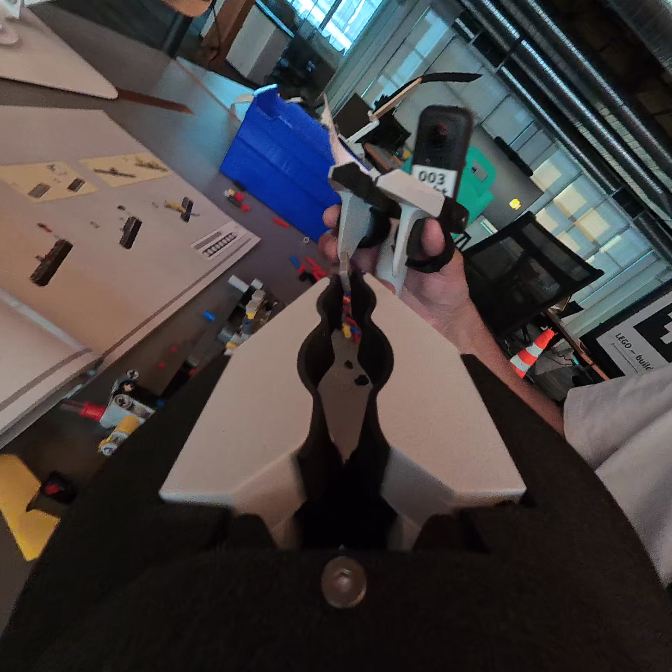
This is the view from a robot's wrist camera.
Measure the straight-line distance from the yellow panel at 18,499 to the open instruction booklet at 50,263. (Unit: cm)
Approx. 13.3 cm
Measure the straight-line distance from the spot at 48,283 to the red axle at 93,411. (Unit: cm)
Approx. 9.0 cm
Measure the straight-line distance from the spot at 100,172 to the blue bin at 280,167. (Unit: cm)
Approx. 21.6 cm
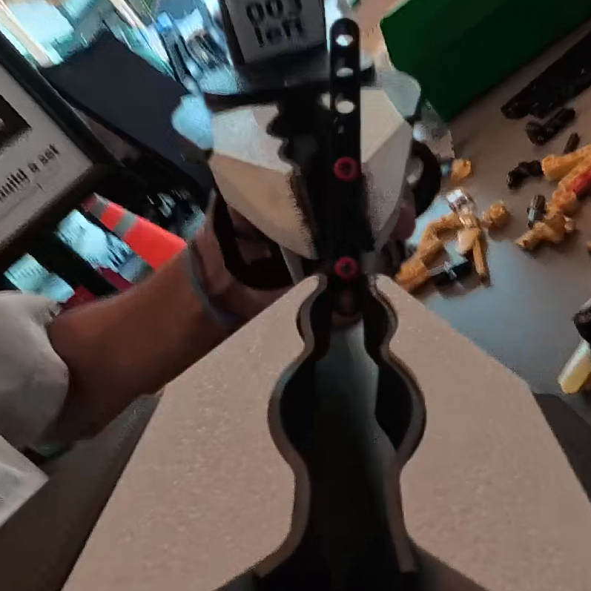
Measure the straight-line distance from the spot at 182,514 to the spot at 110,467. (Unit: cm)
Approx. 1.5 cm
Measure the straight-line distance from the beam at 344,124 to the spot at 248,64. (Unit: cm)
Approx. 15.4 cm
Measure the straight-line distance from the spot at 378,568 to the spot at 209,254. (Unit: cm)
Approx. 20.2 cm
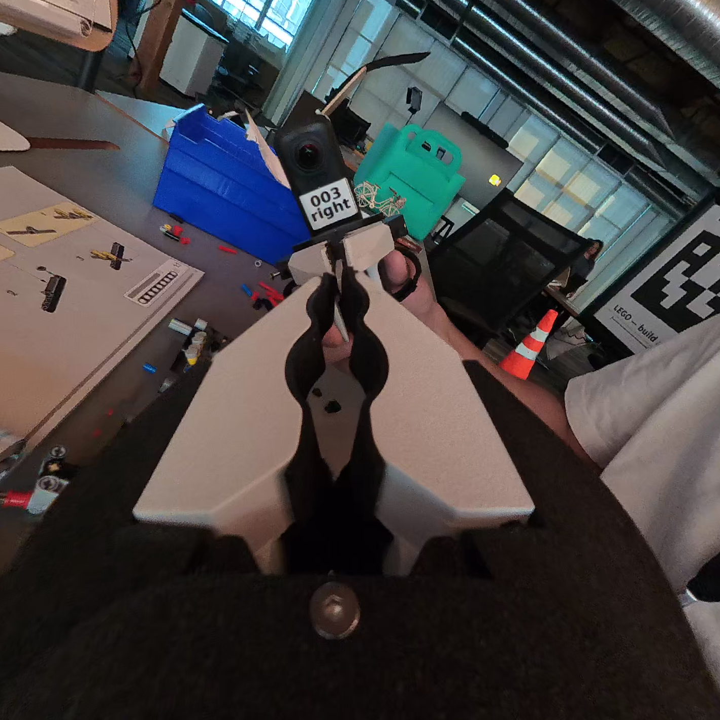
Measure the straight-line distance from the spot at 298,182 to the open instruction booklet at 11,302. (Unit: cm)
Approx. 20.5 cm
Measure the straight-line distance from the spot at 121,397 to the blue bin at 222,192. (Unit: cm)
Approx. 30.5 cm
Measure the straight-line distance from the spot at 321,405 to the spot at 580,395. (Unit: cm)
Approx. 30.1 cm
